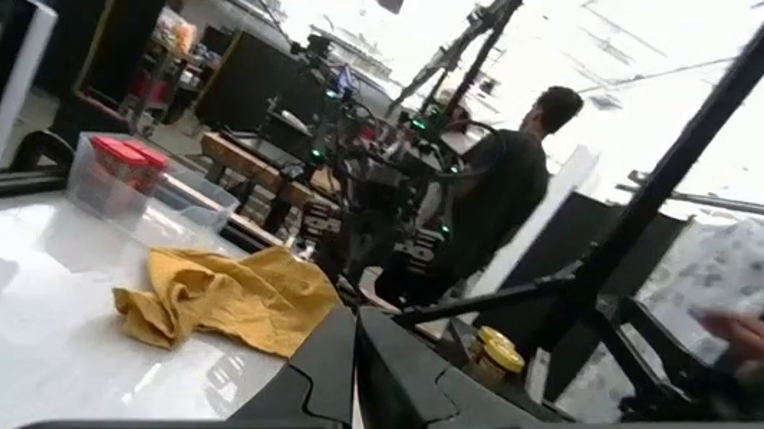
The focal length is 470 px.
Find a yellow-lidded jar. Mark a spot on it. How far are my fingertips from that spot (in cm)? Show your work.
Where the fingertips would meet: pixel (358, 330), depth: about 11.0 cm
Yellow-lidded jar: pixel (501, 362), depth: about 57.5 cm
Forward = object depth - fingertip depth = 57.5 - 11.0 = 46.5 cm
Right of the fingertips: about 22.1 cm
Down from the fingertips: about 12.1 cm
Distance = sqrt(forward^2 + right^2 + down^2) = sqrt(46.5^2 + 22.1^2 + 12.1^2) = 52.9 cm
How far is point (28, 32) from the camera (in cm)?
184.3
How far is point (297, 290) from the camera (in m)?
0.630
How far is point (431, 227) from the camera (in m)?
0.609
